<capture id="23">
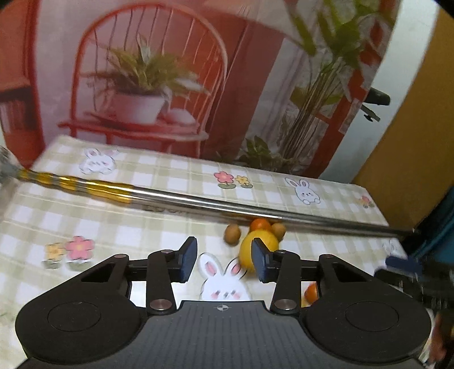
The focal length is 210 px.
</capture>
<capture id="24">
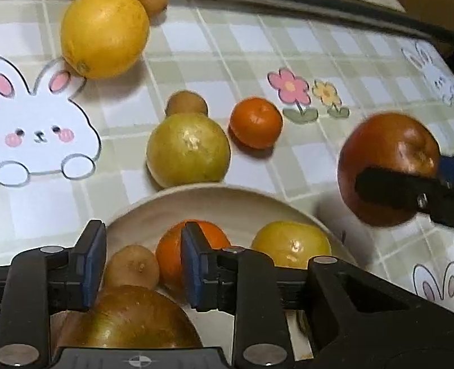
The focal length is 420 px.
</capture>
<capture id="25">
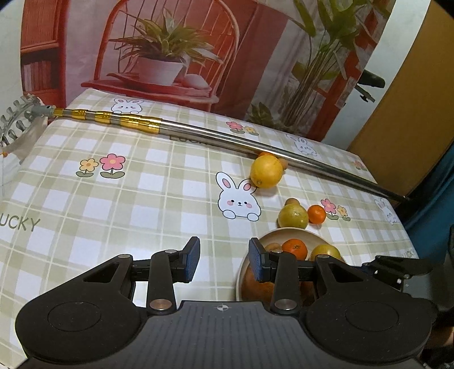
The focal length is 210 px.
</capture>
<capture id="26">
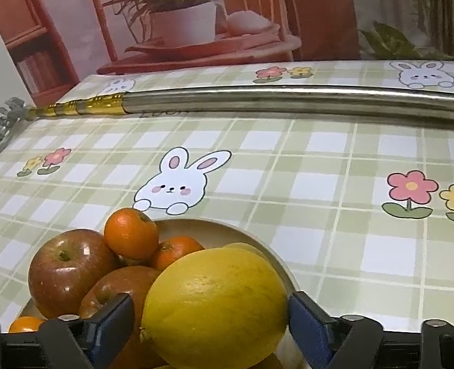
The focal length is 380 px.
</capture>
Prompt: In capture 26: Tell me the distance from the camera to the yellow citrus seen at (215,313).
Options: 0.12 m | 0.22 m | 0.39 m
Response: 0.12 m

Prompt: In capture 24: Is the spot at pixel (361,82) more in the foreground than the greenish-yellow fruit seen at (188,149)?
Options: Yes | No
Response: No

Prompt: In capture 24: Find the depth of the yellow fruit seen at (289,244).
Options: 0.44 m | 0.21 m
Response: 0.21 m

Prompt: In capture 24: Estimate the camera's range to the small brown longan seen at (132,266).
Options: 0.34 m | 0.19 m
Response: 0.19 m

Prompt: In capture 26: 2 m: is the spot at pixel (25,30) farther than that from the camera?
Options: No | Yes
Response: No

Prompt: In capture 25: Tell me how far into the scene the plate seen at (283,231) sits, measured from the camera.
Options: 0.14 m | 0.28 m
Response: 0.28 m

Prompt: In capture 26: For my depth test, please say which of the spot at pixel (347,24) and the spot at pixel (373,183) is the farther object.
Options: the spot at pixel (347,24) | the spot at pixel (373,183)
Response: the spot at pixel (347,24)

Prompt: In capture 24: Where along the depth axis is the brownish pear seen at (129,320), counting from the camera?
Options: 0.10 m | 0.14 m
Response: 0.14 m

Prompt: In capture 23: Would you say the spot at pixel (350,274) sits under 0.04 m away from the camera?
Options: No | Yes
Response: No

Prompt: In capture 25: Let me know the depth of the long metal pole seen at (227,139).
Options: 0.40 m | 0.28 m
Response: 0.40 m

